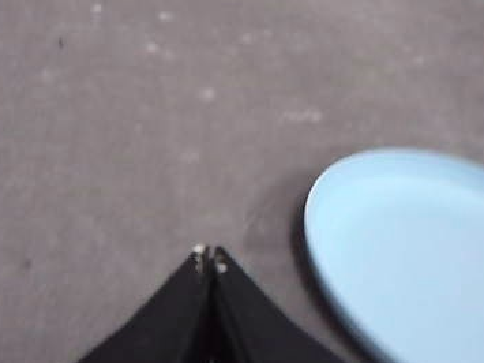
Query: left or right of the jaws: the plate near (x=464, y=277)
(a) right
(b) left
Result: (a)
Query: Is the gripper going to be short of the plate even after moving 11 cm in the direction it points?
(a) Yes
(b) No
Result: (a)
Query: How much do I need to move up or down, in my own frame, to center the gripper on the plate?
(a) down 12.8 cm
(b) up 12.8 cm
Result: (a)
